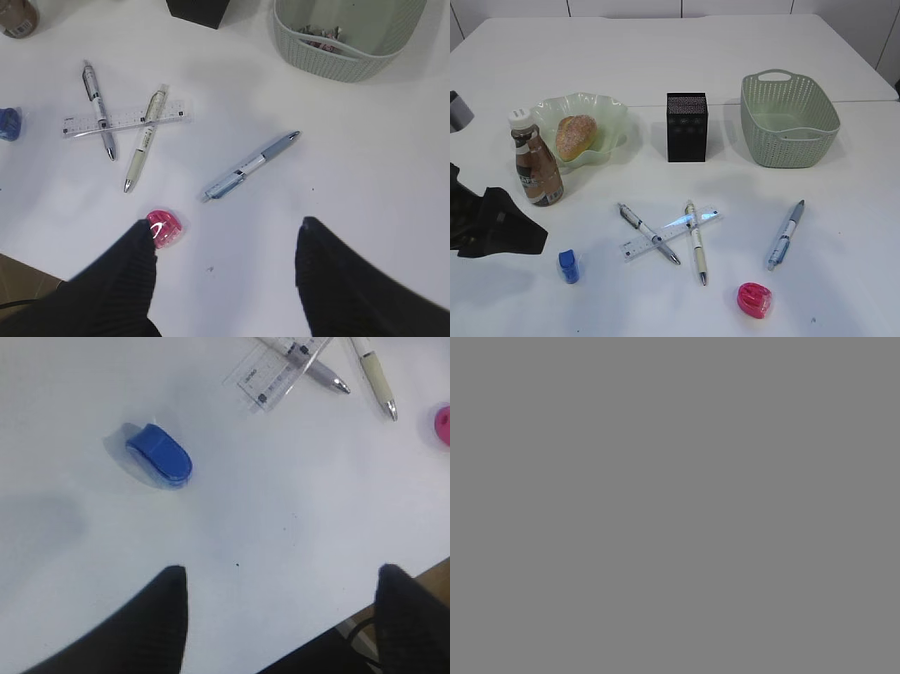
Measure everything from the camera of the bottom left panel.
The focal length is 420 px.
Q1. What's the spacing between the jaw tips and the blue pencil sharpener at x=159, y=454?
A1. 133 mm

